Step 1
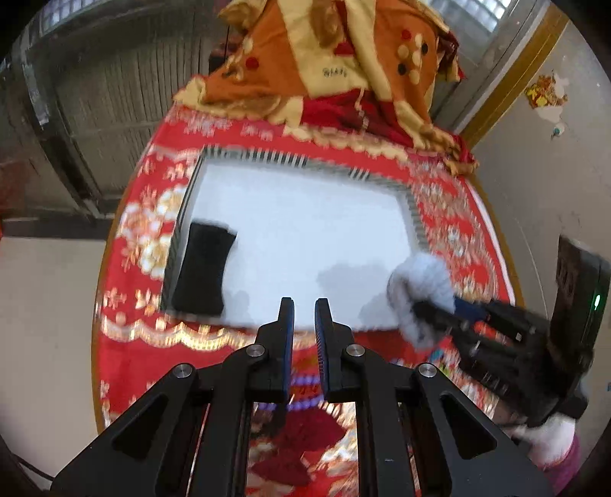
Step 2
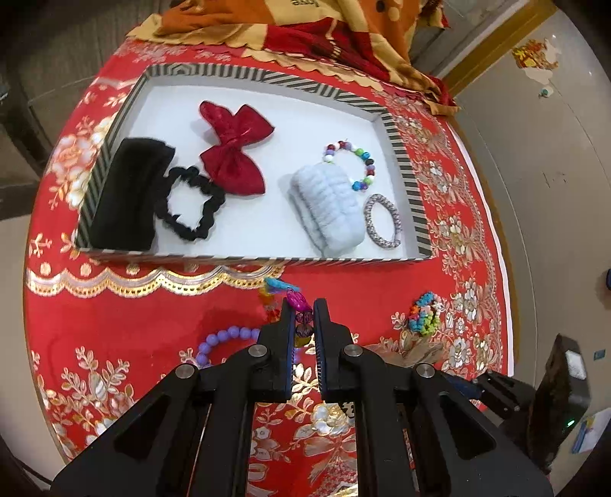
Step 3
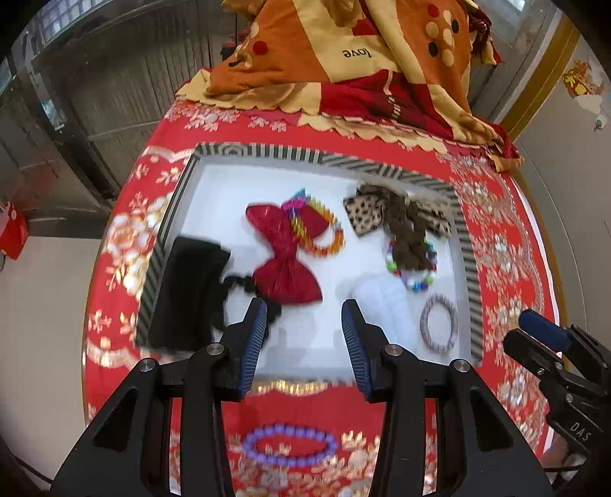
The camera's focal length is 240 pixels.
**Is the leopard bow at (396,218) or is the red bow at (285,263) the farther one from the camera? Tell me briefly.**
The leopard bow, it's more distant.

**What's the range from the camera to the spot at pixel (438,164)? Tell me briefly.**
I'd estimate 13.1in.

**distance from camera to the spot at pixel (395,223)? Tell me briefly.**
About 9.3in.

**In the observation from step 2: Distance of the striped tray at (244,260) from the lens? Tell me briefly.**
I'd say 6.4in.

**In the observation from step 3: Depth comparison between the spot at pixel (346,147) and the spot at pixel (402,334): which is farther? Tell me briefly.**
The spot at pixel (346,147) is farther.

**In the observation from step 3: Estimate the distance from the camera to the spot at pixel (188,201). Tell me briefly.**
Maybe 9.4in.

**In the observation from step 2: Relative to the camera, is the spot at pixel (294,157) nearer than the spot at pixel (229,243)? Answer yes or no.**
no

